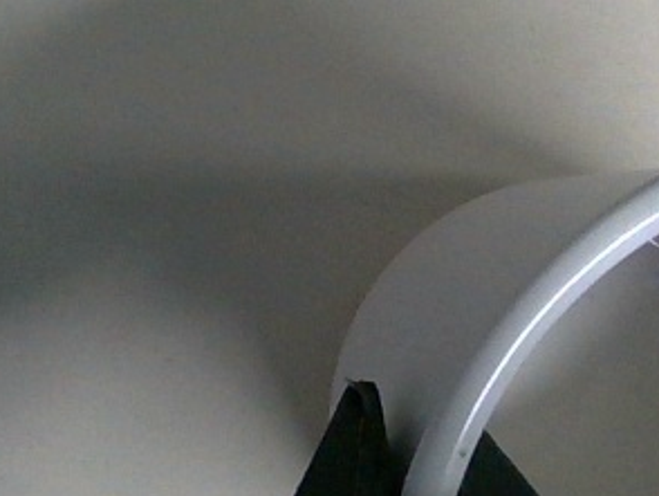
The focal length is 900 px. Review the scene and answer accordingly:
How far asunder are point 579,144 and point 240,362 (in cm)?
7.5

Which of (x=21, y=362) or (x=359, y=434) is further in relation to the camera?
(x=21, y=362)

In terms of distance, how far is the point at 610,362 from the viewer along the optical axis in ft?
0.553

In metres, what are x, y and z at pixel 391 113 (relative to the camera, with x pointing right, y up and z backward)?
(0.011, 0.025, -0.166)

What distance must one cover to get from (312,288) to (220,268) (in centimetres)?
1.7

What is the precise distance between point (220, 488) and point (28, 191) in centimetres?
6.4

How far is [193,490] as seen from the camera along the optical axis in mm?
162

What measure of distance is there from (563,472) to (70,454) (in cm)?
9.1

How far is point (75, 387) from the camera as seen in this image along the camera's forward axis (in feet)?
0.528

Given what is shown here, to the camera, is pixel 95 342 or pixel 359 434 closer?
pixel 359 434

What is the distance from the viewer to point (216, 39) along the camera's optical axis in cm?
16.5

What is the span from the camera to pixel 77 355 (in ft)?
0.529

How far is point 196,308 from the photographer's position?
0.163 meters

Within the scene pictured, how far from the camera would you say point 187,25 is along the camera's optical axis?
164 millimetres

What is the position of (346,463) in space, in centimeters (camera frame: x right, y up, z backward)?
(0.2, -2.0, -8.4)

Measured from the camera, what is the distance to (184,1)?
0.165 meters

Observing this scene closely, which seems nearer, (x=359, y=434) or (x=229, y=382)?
(x=359, y=434)

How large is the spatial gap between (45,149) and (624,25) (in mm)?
111

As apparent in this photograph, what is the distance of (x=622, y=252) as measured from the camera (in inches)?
2.98

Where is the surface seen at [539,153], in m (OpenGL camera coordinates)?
(0.039, 0.018, -0.167)
